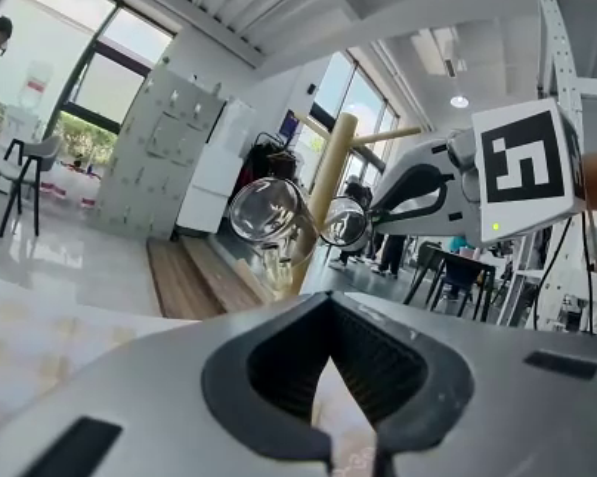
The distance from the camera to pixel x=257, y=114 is 3068 millimetres.
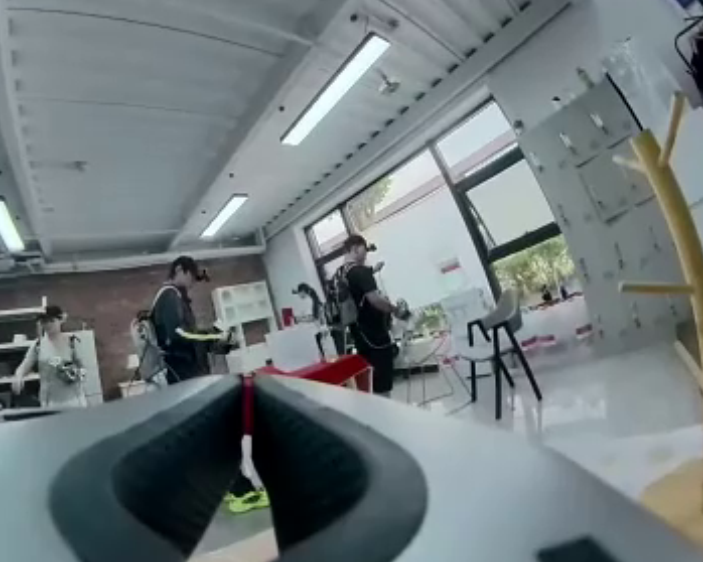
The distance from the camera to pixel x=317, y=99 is 2066 millimetres.
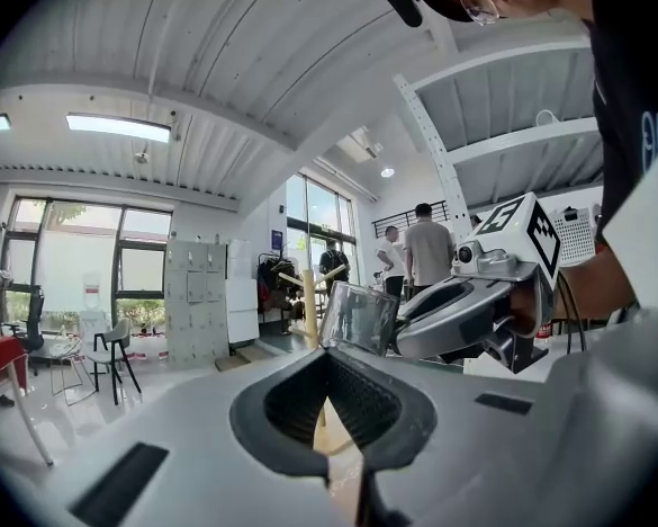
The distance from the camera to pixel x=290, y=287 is 3311 millimetres.
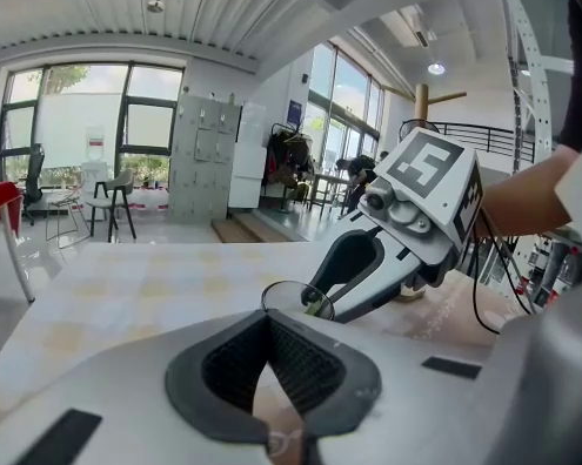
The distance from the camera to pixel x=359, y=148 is 5054 millimetres.
